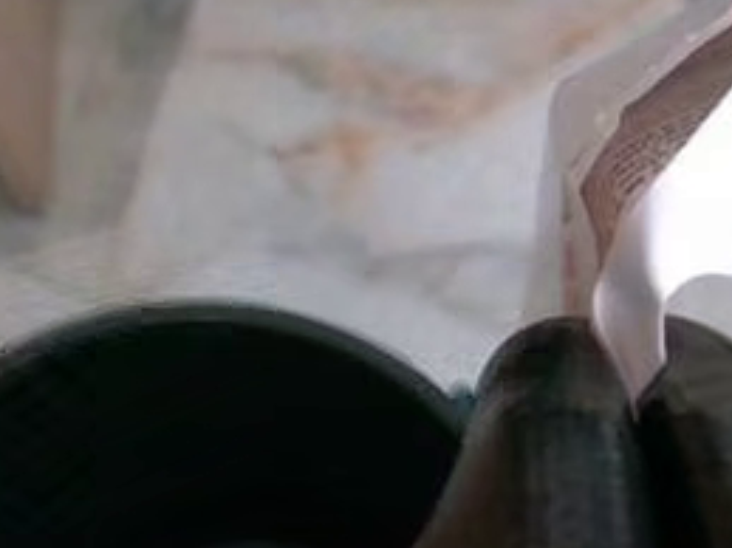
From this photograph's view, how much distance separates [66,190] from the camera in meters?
0.867

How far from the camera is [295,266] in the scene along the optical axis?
838 millimetres

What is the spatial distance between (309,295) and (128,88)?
0.224 m

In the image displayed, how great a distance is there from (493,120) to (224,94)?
0.684 ft

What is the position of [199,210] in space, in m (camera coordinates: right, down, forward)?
(-0.123, -0.046, 0.858)

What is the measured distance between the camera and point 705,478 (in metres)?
0.065

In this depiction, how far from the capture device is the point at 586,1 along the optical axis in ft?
3.017

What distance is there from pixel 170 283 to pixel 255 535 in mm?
212

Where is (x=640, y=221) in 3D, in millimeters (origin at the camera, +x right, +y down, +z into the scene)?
(21, -4, 85)

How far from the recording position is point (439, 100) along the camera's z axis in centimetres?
88.9

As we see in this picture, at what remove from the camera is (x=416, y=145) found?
874 mm

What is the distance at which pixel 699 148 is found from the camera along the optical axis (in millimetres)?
85

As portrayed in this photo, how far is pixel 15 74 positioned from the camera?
2.639 feet

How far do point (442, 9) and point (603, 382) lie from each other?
0.876 m

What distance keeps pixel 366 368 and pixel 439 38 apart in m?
0.473

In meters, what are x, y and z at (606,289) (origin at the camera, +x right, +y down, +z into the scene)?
(0.018, 0.001, 0.083)

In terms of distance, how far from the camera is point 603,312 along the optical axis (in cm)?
8.2
